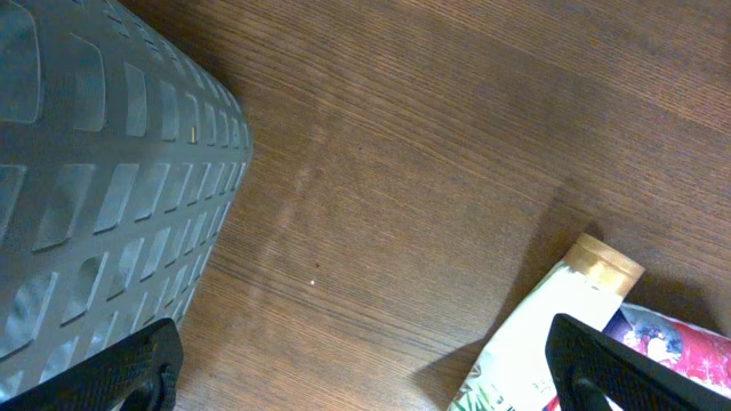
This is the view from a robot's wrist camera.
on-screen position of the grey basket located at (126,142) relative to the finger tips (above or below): above
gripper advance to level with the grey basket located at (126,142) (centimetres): 4.9
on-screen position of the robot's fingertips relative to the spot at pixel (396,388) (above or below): above
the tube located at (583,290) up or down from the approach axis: down
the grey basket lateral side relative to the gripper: left
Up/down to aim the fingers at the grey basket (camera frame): up
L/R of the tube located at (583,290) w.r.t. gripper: right
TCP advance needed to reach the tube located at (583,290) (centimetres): 14.3
